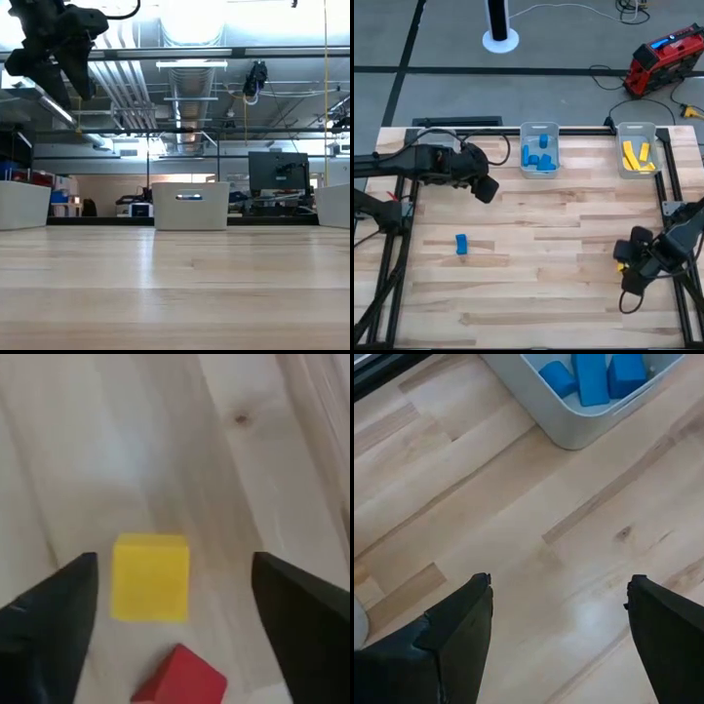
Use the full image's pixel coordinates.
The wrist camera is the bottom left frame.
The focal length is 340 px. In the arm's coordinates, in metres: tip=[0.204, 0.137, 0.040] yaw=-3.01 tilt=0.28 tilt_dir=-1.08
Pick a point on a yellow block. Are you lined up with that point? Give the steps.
Yellow block: pixel (151, 577)
Spot straight below the gripper: (184, 555)
Gap right in the picture ≈ -0.012 m
Gap up in the picture ≈ -0.009 m
Picture right, in the arm's axes = (cos(yaw), sin(yaw)) = (cos(-3.01), sin(-3.01)) = (-0.991, -0.131)
Picture up, in the arm's axes = (-sin(yaw), cos(yaw)) = (0.131, -0.991)
Move = gap right × picture right + gap up × picture up = -0.012 × (-0.991, -0.131) + (-0.009) × (0.131, -0.991) = (0.011, 0.010) m
Goal = tip + move = (0.204, 0.137) + (0.011, 0.010) = (0.215, 0.147) m
Distance to move = √(0.011² + 0.010²) = 0.015 m
Lined up (within 0.02 m)? 0.015 < 0.02, so yes
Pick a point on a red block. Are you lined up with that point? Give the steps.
Red block: pixel (180, 679)
Spot straight below the gripper: (184, 555)
Gap right in the picture ≈ -0.001 m
Gap up in the picture ≈ -0.060 m
Picture right, in the arm's axes = (cos(yaw), sin(yaw)) = (cos(-3.01), sin(-3.01)) = (-0.991, -0.131)
Picture up, in the arm's axes = (-sin(yaw), cos(yaw)) = (0.131, -0.991)
Move = gap right × picture right + gap up × picture up = -0.001 × (-0.991, -0.131) + (-0.060) × (0.131, -0.991) = (-0.007, 0.060) m
Goal = tip + move = (0.204, 0.137) + (-0.007, 0.060) = (0.197, 0.197) m
Distance to move = √((-0.007)² + 0.060²) = 0.060 m
Lined up (within 0.02 m)? 0.060 ≥ 0.02, so no
